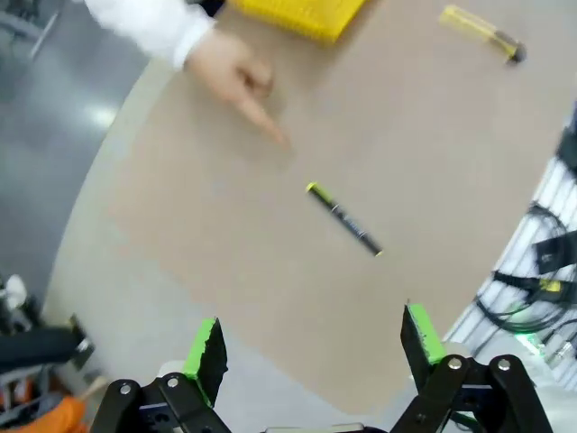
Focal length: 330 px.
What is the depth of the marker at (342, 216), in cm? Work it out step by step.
True size: about 13.3 cm
Edge pixels: (309, 184), (381, 253)
Size in pixels = sqrt((381 - 309)^2 + (253 - 184)^2) = 100 px
Distance from the camera = focal length * true size / size in pixels = 330 * 13.3 / 100 = 43.9 cm
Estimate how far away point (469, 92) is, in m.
0.389
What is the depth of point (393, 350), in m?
0.412
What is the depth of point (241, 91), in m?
0.360
